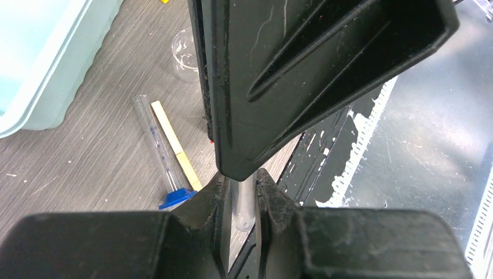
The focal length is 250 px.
- fingertips to the teal bin @ x=57, y=50: 21 centimetres
- the wooden stick @ x=184, y=161 distance to camera: 38 centimetres
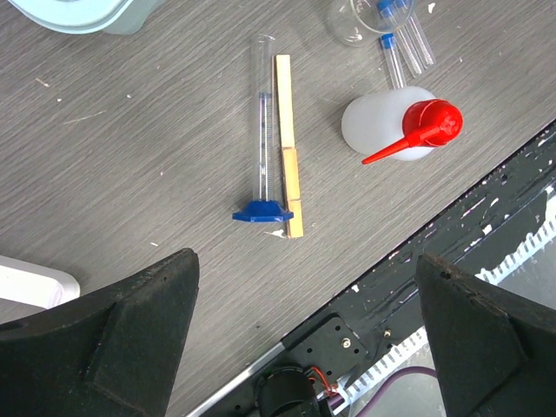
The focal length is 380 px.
- fingertips to the wooden stick @ x=283, y=58: 25 centimetres
